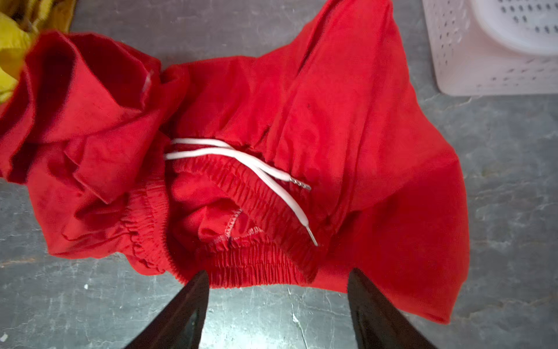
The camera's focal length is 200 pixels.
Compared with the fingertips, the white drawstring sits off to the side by 48 mm to the left.
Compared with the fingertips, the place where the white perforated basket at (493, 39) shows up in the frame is higher.
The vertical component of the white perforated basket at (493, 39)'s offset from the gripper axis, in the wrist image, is 102 mm up.
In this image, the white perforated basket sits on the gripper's right.
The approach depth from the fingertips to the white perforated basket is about 91 mm.
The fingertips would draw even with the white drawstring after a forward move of 114 mm.
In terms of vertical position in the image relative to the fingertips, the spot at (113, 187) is further up.
